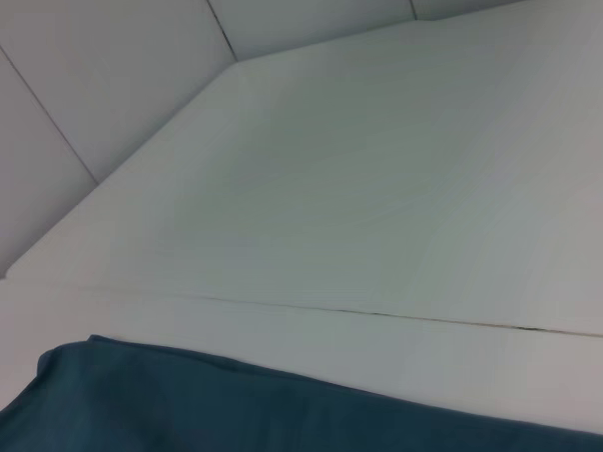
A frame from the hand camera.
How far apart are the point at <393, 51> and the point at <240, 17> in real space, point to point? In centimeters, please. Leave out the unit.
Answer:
35.5
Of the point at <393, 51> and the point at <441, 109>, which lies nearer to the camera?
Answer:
point at <441, 109>
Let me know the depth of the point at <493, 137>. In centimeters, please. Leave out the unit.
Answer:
57.6
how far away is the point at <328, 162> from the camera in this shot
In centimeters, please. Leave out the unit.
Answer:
68.0
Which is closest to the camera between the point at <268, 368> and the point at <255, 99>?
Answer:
point at <268, 368>
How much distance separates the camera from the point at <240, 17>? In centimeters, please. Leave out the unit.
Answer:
109.3
